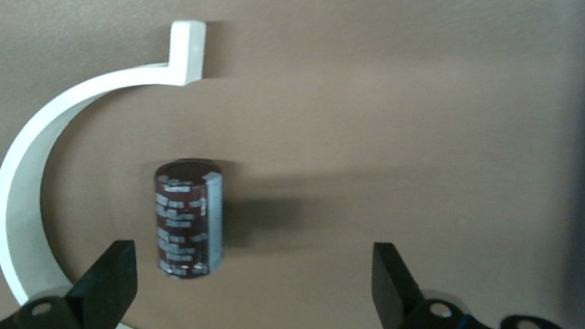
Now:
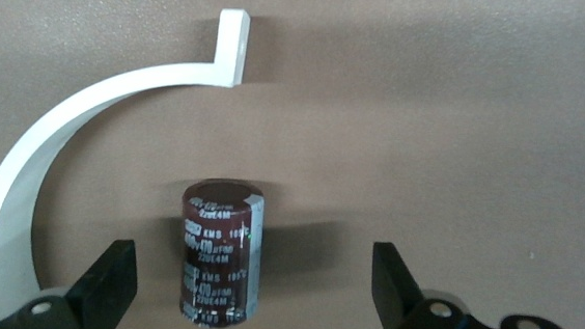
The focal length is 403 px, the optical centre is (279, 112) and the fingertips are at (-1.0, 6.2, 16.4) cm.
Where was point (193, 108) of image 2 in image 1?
[163, 100]
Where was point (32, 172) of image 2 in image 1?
[35, 157]
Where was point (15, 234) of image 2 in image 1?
[25, 205]
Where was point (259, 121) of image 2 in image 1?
[219, 110]
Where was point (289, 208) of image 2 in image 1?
[248, 182]
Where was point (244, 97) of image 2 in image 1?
[204, 90]
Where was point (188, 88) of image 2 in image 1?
[151, 87]
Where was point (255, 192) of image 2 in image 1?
[214, 170]
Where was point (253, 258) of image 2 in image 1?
[214, 223]
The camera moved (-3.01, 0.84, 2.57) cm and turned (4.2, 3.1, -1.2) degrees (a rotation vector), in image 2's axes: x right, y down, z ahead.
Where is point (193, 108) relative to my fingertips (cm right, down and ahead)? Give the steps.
In image 1: (163, 100)
Lens distortion: small
Corrected for the turn = (163, 100) rotated by (-4.2, -3.1, 1.2) degrees = (139, 127)
Shift in x = 139 − 193 = -54 px
Pixels from centre = 139 − 279 = -140 px
Depth = (focal length × move right − pixels from centre × move ahead) / shift = (403 × (-3.01) − (-140) × 2.57) / (-54) = (-1213.03 − (-359.8)) / (-54) = -853.23 / (-54) = 15.8 cm
Right of the camera = (x − centre x) × depth / focal length = (193 − 279) × 15.8 / 403 = -3.4 cm
Down from the camera = (y − centre y) × depth / focal length = (108 − 112) × 15.8 / 403 = -0.2 cm
From the fingertips = (right, down, depth) − fingertips = (-3.4, -0.2, 15.8) − (-1.0, 6.2, 16.4) = (-2.4, -6.4, -0.6) cm
Between the fingers? no
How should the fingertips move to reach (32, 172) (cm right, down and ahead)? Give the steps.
In image 1: (35, 157)
Lens distortion: small
Corrected for the turn = (35, 157) rotated by (-4.2, -3.1, 1.2) degrees = (0, 184)
Shift in x = 0 − 32 = -32 px
Pixels from centre = 0 − 279 = -279 px
Depth = (focal length × move right − pixels from centre × move ahead) / shift = (403 × (-3.01) − (-279) × 2.57) / (-32) = (-1213.03 − (-717.03)) / (-32) = -496 / (-32) = 15.5 cm
Right of the camera = (x − centre x) × depth / focal length = (32 − 279) × 15.5 / 403 = -9.5 cm
Down from the camera = (y − centre y) × depth / focal length = (172 − 112) × 15.5 / 403 = 2.3 cm
From the fingertips = (right, down, depth) − fingertips = (-9.5, 2.3, 15.5) − (-1.0, 6.2, 16.4) = (-8.5, -3.9, -0.9) cm
Between the fingers? no
